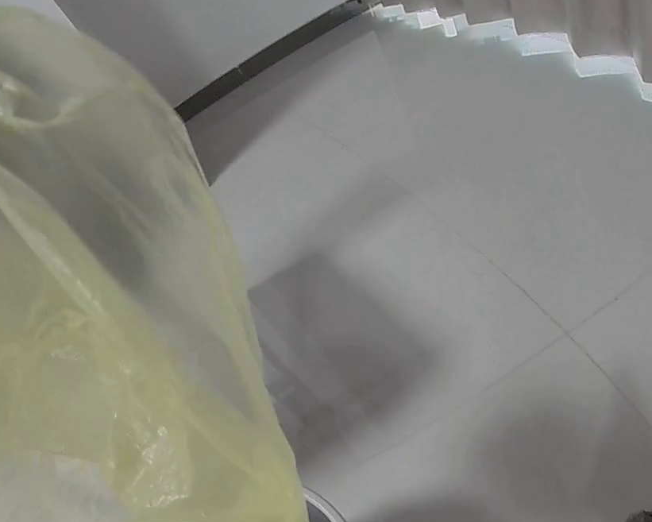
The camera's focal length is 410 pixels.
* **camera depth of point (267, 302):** 893 millimeters
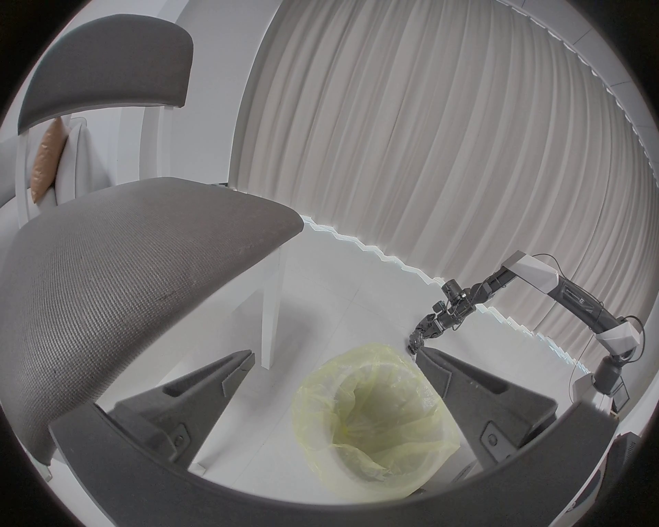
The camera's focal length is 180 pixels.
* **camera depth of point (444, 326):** 514 millimeters
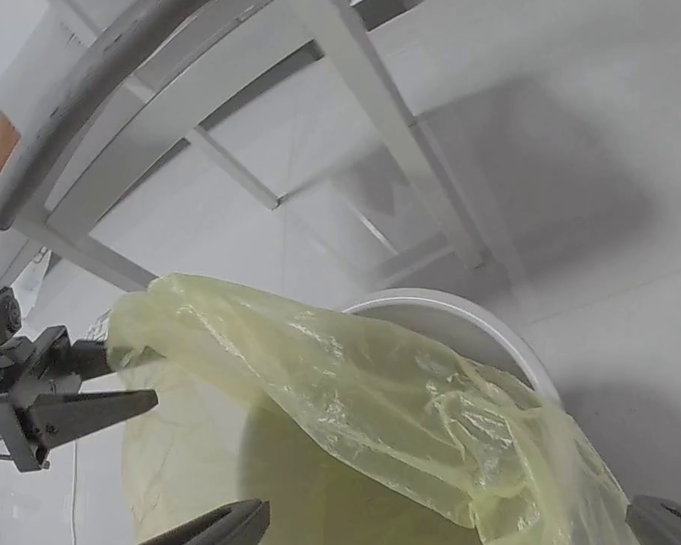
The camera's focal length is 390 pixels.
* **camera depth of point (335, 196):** 758 millimeters
